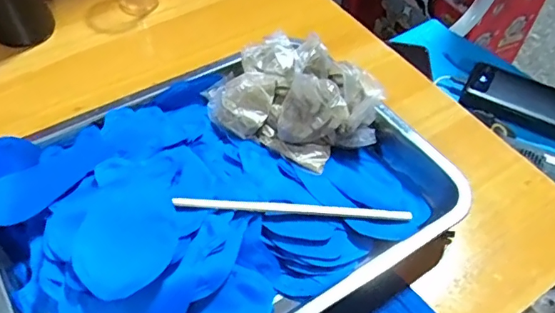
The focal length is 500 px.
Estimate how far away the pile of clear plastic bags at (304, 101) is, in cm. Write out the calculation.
Edges: (244, 48), (374, 144)
Physical span ≈ 14.7 cm
Span in pixels = √((374 − 244)² + (144 − 48)²) = 162 px
Depth = focal length × physical span / span in pixels = 500 × 14.7 / 162 = 45.4 cm
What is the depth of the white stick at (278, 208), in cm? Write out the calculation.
Edges: (172, 202), (412, 215)
Physical span ≈ 18.8 cm
Span in pixels = √((412 − 172)² + (215 − 202)²) = 240 px
Depth = focal length × physical span / span in pixels = 500 × 18.8 / 240 = 39.2 cm
